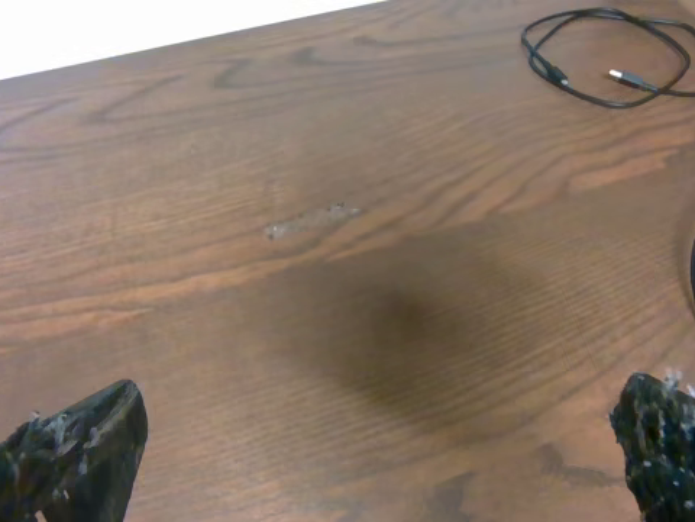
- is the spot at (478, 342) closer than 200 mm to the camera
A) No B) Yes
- A) No
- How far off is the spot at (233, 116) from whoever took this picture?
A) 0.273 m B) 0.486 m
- B) 0.486 m
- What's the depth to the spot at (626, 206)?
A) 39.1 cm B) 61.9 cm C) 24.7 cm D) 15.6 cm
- A) 39.1 cm
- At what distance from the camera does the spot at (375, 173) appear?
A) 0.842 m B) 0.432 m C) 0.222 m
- B) 0.432 m
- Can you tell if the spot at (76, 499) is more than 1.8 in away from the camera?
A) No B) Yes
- B) Yes
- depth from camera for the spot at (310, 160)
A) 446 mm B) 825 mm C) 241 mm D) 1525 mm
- A) 446 mm
